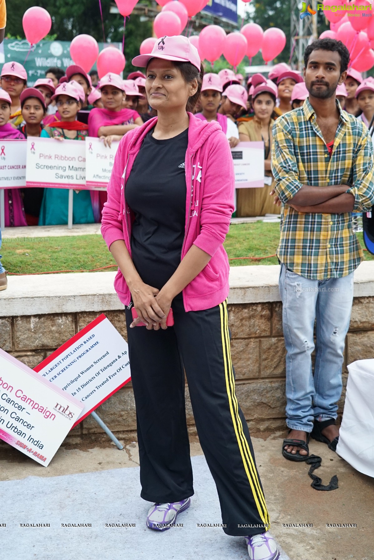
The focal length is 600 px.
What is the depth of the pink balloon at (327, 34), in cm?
1122.7
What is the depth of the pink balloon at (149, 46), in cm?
1046.1
